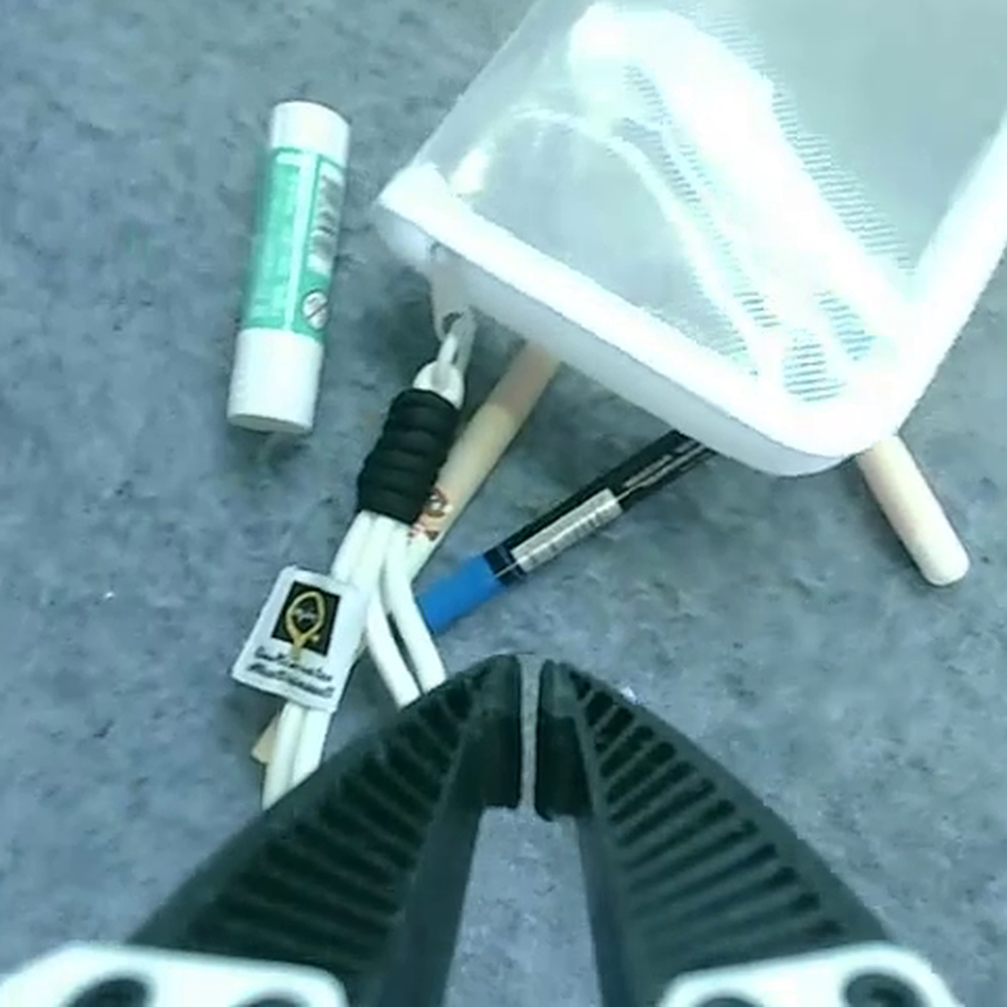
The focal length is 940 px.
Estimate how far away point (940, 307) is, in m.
0.204
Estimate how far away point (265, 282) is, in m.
0.227
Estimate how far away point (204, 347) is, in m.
0.243
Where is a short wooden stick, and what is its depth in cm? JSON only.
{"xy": [913, 510], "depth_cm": 23.2}
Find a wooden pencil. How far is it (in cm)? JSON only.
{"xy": [496, 439], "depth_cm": 23.3}
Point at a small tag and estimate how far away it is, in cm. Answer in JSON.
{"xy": [301, 632], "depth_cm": 20.9}
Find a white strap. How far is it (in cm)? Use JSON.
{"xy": [378, 609], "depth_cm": 21.6}
